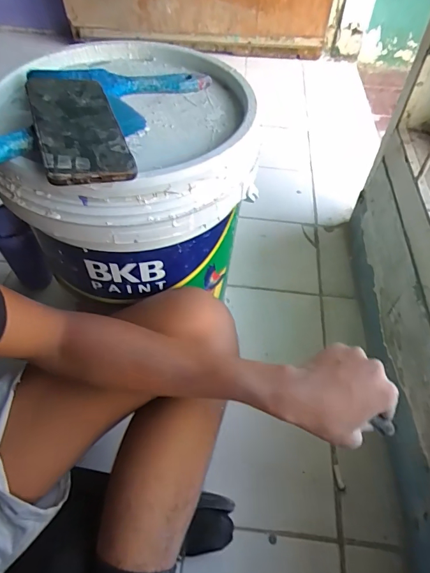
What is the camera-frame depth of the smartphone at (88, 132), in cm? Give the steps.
Edges: (28, 79), (135, 176)
Physical size across the view ≈ 13.6 cm
Apparent size = sqrt((135 - 28)^2 + (176 - 79)^2) = 144 px
Focal length ≈ 390 px
Depth = focal length * physical size / apparent size = 390 * 13.6 / 144 = 36.8 cm
